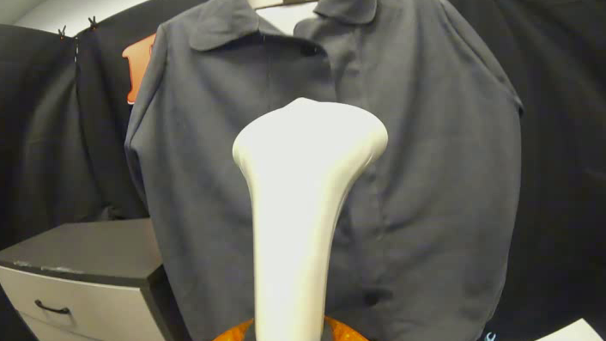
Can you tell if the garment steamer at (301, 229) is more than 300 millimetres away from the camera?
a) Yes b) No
b) No

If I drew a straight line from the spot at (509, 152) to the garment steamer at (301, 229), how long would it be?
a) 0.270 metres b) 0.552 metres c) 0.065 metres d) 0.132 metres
a) 0.270 metres

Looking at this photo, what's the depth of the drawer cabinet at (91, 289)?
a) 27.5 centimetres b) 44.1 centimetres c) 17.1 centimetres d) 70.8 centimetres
a) 27.5 centimetres

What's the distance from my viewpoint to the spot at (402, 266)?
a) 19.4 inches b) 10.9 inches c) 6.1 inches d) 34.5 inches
b) 10.9 inches

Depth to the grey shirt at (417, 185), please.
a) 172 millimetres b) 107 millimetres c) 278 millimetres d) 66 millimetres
c) 278 millimetres

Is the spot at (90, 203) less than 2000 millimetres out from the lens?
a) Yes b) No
a) Yes

